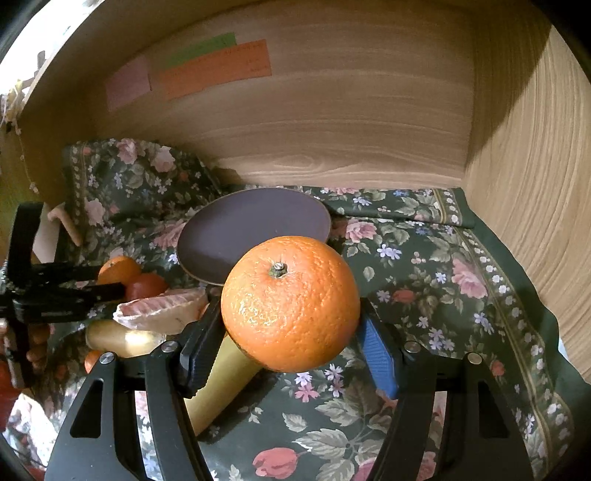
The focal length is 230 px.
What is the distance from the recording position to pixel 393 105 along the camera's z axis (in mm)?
261

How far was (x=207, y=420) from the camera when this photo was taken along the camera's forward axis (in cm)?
11.1

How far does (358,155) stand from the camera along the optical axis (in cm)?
32.9

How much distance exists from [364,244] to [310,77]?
0.807 feet

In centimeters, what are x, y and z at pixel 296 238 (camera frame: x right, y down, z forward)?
(0.3, -0.3, 10.5)

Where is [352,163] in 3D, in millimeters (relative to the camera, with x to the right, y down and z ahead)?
(100, -130, 339)

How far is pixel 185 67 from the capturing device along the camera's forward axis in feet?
0.879

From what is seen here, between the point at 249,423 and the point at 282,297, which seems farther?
the point at 249,423

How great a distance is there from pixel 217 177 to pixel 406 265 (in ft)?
1.150

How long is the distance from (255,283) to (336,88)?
0.308 metres

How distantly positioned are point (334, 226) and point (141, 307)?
0.239 m

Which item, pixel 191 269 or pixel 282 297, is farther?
pixel 191 269

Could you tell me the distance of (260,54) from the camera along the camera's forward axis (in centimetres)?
24.7

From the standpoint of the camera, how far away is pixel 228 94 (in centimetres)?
29.9

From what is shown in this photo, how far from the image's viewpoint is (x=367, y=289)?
211mm

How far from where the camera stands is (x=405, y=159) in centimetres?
31.1

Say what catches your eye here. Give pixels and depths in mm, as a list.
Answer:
- cloth (425, 282): 205 mm

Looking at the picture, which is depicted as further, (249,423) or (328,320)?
(249,423)
